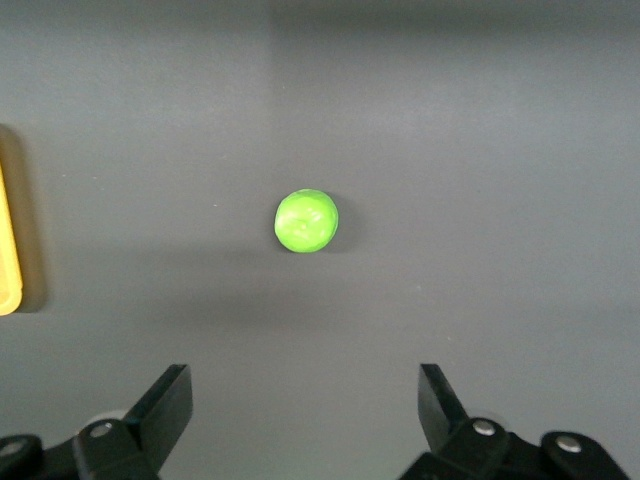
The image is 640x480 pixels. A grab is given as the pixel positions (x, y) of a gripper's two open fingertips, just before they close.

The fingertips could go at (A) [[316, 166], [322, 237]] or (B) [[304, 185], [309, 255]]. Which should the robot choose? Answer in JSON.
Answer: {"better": "B", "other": "finger_hits_object"}

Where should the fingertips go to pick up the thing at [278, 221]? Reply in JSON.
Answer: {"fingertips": [[273, 202], [339, 237]]}

